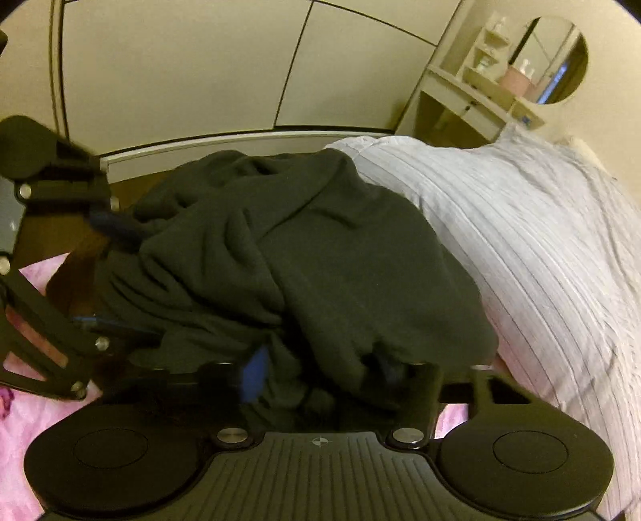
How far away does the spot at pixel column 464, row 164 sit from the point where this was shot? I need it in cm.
36.9 cm
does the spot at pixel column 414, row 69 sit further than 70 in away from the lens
nope
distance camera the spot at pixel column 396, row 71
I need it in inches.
42.3 in
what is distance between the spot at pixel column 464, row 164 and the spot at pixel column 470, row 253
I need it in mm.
158 mm
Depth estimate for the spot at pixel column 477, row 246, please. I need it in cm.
29.4 cm
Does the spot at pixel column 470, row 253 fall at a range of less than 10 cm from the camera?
nope
